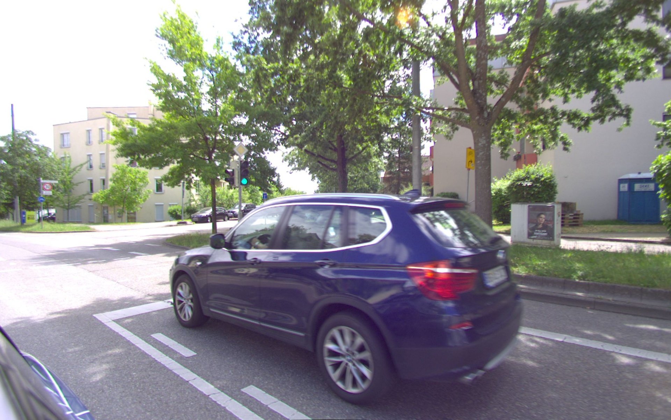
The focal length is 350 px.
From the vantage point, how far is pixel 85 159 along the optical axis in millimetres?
42126

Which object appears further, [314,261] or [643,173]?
[643,173]

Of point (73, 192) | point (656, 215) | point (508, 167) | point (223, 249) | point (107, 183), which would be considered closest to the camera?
point (223, 249)

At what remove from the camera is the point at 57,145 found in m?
44.1

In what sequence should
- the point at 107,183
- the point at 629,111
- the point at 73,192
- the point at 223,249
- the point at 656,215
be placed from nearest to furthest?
1. the point at 629,111
2. the point at 223,249
3. the point at 656,215
4. the point at 107,183
5. the point at 73,192

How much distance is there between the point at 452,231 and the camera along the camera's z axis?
2400mm

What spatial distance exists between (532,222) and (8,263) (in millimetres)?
15105

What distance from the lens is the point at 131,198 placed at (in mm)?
34355

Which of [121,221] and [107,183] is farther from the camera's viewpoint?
[107,183]

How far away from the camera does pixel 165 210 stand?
4231 cm

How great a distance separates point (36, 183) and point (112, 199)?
23.0 feet

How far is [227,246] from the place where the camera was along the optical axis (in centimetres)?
1495

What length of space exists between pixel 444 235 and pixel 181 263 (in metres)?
9.96

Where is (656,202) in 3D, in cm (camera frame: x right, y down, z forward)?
(1392, -25, 1486)

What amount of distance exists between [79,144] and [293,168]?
25986 mm

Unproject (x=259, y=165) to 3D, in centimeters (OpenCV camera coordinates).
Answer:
(-339, -201, 1664)

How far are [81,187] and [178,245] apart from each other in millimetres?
36777

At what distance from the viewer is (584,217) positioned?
17194 millimetres

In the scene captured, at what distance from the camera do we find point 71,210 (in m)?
38.3

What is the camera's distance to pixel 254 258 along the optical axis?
11.3 m

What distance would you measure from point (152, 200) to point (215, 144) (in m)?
29.3

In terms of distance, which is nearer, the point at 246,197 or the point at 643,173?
the point at 643,173

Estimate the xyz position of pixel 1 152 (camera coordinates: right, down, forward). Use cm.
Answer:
(-2727, -455, 2891)
